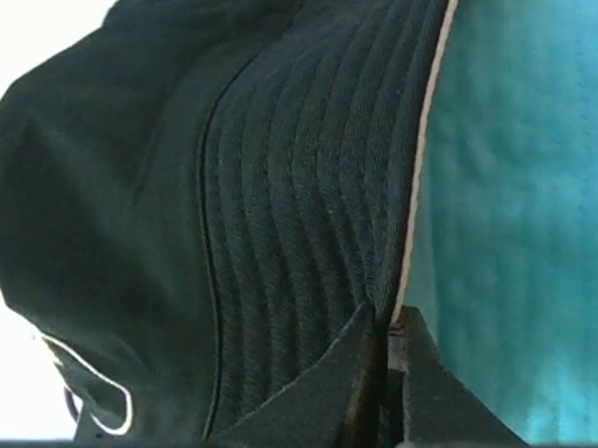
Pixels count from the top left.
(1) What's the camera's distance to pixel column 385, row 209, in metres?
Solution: 0.140
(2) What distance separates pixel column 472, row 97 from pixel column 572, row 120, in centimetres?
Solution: 2.3
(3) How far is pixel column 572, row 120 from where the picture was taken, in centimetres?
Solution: 14.0
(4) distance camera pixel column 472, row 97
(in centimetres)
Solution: 15.2
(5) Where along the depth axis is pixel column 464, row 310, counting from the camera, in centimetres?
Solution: 15.1
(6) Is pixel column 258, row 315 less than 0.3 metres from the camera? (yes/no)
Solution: yes
